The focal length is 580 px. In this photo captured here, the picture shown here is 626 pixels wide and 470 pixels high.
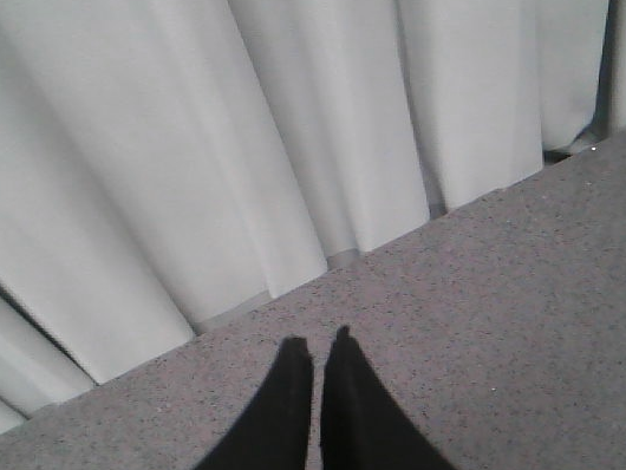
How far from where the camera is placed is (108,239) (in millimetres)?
496

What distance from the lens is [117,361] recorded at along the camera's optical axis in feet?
1.936

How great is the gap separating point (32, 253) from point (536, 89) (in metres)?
0.494

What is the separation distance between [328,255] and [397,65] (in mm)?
236

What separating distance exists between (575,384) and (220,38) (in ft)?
1.361

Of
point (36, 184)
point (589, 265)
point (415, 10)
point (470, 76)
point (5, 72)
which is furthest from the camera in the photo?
point (589, 265)

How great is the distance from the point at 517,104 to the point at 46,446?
0.564 m

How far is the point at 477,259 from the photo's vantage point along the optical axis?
0.625m

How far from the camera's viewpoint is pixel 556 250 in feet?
2.015

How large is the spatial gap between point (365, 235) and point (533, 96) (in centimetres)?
22.4

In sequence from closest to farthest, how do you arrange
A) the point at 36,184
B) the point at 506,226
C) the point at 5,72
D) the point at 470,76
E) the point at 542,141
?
the point at 5,72 < the point at 36,184 < the point at 470,76 < the point at 506,226 < the point at 542,141

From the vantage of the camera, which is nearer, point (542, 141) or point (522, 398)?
point (522, 398)

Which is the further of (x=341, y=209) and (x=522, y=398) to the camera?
(x=341, y=209)

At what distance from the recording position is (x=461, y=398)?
20.74 inches

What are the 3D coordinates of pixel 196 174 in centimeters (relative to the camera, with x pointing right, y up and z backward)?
(-10.2, 5.3, -51.0)

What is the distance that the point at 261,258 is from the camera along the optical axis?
1.898 feet

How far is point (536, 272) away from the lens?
60.1 cm

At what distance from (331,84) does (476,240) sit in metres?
0.263

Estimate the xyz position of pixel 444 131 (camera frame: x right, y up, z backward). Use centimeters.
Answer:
(13.3, 10.5, -58.4)

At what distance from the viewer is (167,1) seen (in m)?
0.384

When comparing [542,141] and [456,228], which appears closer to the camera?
[456,228]

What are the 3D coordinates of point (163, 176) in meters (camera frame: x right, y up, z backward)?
(-0.129, 0.050, -0.502)

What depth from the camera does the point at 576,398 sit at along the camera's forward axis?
509mm
